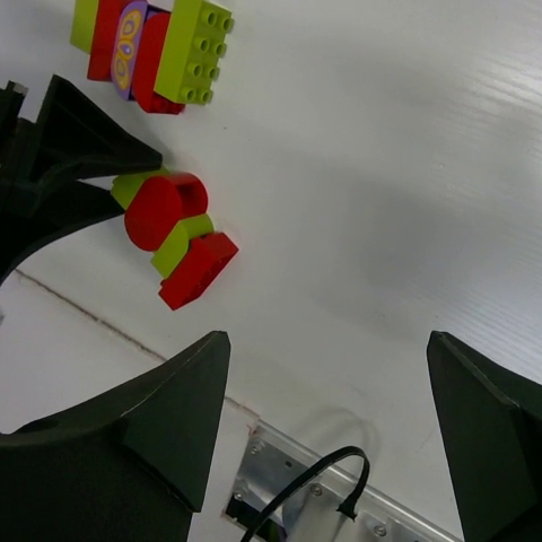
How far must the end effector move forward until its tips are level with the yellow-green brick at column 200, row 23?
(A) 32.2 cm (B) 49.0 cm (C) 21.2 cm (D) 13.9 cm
C
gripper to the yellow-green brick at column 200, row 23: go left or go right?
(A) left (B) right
A
